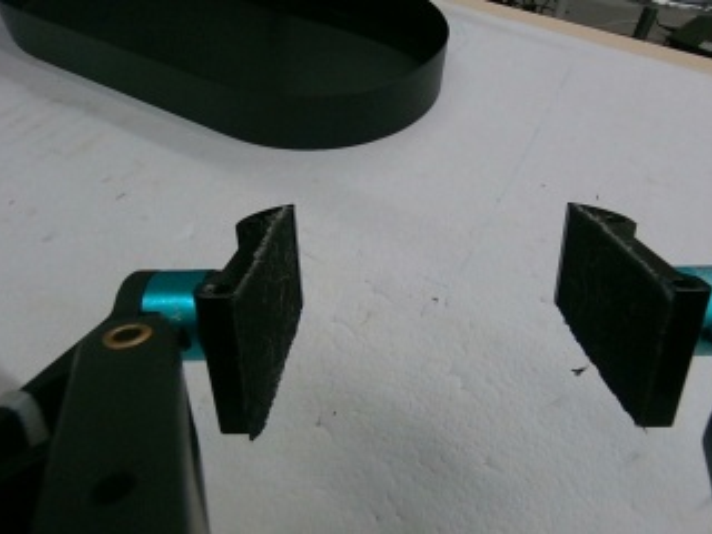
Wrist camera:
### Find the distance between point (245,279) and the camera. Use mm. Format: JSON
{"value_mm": 80}

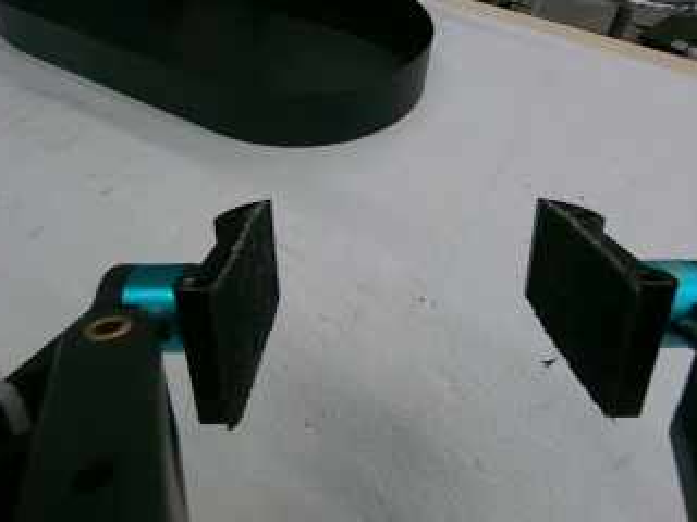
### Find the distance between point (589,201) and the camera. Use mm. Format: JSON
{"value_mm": 217}

